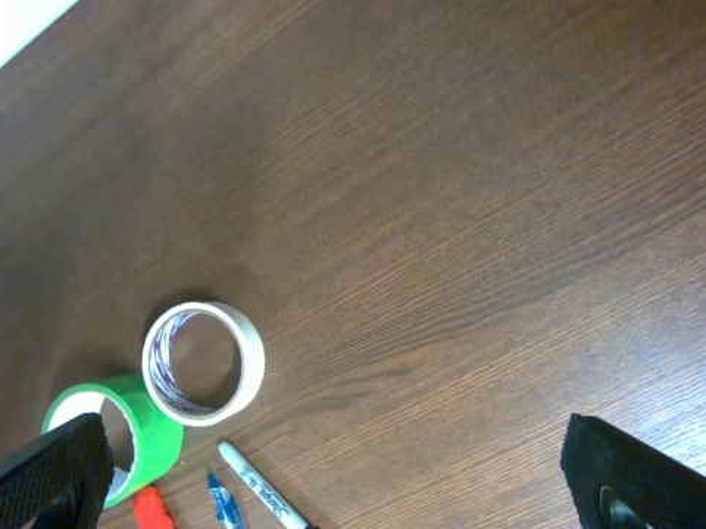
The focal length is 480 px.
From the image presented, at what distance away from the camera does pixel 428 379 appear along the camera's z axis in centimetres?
33.1

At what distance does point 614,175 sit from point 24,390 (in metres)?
0.499

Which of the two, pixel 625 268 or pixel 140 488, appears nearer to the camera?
pixel 625 268

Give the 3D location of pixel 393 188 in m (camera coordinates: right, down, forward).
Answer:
(0.029, -0.054, 0.344)

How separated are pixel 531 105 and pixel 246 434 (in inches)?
12.33

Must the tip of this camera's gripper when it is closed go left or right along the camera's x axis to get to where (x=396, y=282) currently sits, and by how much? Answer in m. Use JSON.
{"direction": "right", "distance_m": 0.033}

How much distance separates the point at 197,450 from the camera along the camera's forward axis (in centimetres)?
36.8

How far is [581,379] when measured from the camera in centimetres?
30.8

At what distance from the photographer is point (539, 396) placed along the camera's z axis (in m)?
0.314

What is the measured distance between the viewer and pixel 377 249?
0.344 meters

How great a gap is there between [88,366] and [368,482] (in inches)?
9.87

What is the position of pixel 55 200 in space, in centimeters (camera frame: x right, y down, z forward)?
(-26.4, -5.7, 41.4)

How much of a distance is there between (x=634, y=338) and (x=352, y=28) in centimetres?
29.2

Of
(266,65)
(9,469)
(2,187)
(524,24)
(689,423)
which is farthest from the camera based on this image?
(2,187)

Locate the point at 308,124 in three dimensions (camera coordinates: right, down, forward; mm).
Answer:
(-34, -107, 362)

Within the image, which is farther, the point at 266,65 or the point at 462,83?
the point at 266,65

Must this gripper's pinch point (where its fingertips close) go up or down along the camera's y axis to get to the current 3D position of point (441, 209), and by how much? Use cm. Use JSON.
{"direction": "up", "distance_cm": 7.3}

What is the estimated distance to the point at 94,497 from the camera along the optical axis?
0.087m

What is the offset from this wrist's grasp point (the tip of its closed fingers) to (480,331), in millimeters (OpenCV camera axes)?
(88, 11, 230)

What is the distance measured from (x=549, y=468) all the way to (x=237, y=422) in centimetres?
22.1

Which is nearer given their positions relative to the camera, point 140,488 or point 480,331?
point 480,331

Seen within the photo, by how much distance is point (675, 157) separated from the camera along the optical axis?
0.303 m

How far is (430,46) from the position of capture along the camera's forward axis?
0.343m

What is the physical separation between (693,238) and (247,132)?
12.42 inches

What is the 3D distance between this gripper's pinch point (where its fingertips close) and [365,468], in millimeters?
266

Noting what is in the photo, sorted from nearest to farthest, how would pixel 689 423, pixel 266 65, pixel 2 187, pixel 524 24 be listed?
pixel 689 423 → pixel 524 24 → pixel 266 65 → pixel 2 187

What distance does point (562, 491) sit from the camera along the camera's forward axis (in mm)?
307
